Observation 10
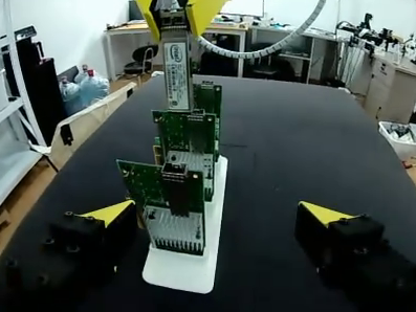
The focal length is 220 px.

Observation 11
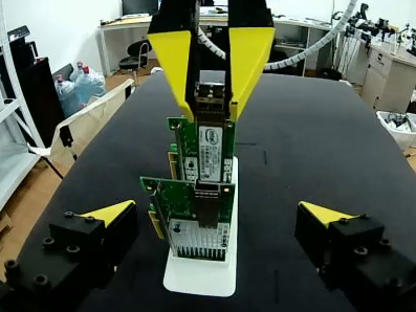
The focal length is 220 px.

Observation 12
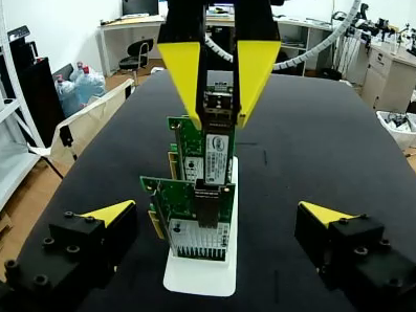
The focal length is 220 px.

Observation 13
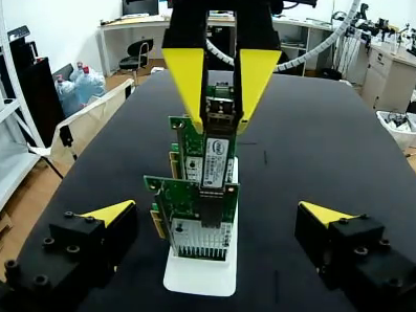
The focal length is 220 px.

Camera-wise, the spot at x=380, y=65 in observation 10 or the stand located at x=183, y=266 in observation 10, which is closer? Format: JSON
{"result": "stand located at x=183, y=266 in observation 10"}
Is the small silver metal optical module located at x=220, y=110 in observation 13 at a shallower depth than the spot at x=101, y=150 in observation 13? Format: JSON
{"result": true}
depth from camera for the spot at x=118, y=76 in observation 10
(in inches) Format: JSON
{"result_in": 109.7}
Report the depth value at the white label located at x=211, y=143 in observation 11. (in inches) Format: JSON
{"result_in": 5.1}
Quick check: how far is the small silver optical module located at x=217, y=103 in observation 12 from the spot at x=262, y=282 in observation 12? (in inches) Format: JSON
{"result_in": 8.4}
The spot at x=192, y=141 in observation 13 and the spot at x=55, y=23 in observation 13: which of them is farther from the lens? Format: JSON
{"result": "spot at x=55, y=23 in observation 13"}
